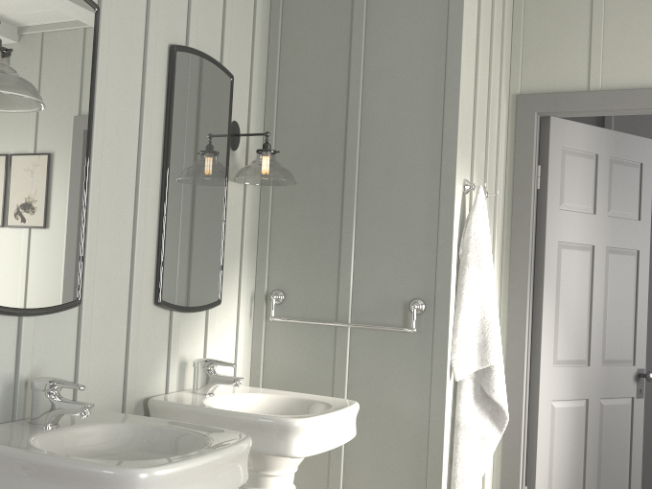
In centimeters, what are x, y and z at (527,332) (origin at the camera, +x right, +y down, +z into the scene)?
(90, 40, 397)

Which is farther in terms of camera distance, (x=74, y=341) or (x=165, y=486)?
(x=74, y=341)

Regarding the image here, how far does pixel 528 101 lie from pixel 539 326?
1.02m

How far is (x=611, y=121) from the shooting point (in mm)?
5139

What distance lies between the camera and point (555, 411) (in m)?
4.04

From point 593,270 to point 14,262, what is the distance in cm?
300

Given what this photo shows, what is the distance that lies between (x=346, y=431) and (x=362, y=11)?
1560 millimetres

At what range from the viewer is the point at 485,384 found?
10.4 feet

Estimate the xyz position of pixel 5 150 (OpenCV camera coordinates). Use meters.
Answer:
(-0.77, -0.23, 1.96)

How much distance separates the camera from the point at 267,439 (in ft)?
7.91

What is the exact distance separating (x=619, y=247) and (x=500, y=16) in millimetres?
1324

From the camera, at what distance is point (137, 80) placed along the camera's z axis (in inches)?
98.7

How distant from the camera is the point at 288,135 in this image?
10.9 ft

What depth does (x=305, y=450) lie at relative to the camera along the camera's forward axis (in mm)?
2420

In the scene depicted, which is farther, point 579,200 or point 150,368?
point 579,200

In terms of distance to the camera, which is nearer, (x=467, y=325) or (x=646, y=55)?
(x=467, y=325)

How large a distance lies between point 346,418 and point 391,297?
2.00 ft

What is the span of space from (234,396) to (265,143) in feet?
2.97

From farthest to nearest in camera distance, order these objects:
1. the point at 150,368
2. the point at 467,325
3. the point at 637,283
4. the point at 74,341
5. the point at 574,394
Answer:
1. the point at 637,283
2. the point at 574,394
3. the point at 467,325
4. the point at 150,368
5. the point at 74,341

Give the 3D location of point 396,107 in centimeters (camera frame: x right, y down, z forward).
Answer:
(25, -50, 317)

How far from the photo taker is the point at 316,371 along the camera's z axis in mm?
3214

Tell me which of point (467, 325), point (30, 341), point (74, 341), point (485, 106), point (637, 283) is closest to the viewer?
point (30, 341)

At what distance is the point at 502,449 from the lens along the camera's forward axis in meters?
3.94
